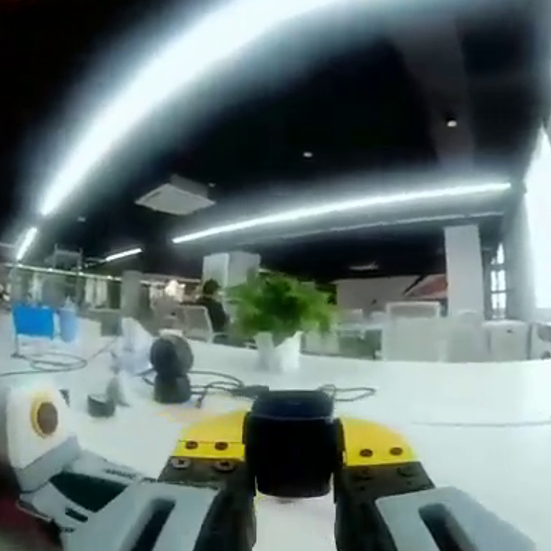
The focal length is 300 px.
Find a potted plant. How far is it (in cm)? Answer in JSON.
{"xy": [278, 309], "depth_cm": 86.9}
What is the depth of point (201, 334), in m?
3.30
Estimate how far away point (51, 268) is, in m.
3.79
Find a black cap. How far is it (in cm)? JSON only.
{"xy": [291, 441], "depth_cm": 8.6}
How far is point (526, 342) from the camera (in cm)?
200.9
